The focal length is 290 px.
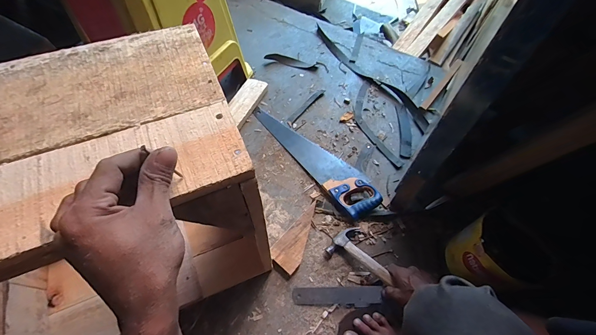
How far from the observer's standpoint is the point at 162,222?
21.6cm

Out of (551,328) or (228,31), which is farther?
(228,31)

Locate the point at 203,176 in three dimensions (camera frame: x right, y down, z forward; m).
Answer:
(-0.090, 0.009, 0.278)

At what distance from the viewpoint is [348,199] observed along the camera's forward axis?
76.8cm

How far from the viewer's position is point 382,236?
0.74 m

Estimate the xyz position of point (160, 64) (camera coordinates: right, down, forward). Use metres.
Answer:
(-0.164, -0.123, 0.346)

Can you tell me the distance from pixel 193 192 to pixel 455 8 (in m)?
1.34

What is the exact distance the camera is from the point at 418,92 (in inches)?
38.77

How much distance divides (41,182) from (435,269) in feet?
2.48

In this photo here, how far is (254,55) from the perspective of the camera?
104.9 centimetres

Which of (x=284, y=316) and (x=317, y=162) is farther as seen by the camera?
(x=317, y=162)

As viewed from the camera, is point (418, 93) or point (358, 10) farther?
point (358, 10)

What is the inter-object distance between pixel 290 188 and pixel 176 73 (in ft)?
1.65

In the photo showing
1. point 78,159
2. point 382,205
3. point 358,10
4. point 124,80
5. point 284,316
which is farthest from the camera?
point 358,10

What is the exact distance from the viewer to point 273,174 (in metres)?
0.82

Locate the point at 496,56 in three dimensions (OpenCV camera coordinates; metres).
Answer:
(0.273, -0.153, 0.399)

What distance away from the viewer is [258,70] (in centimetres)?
101.4

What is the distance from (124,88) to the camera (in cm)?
32.4

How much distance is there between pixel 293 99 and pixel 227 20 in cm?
29.8

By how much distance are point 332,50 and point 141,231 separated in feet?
3.31

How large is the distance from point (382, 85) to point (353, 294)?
68.3 centimetres

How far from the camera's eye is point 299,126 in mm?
903

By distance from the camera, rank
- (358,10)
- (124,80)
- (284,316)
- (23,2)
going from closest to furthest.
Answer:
1. (124,80)
2. (284,316)
3. (23,2)
4. (358,10)
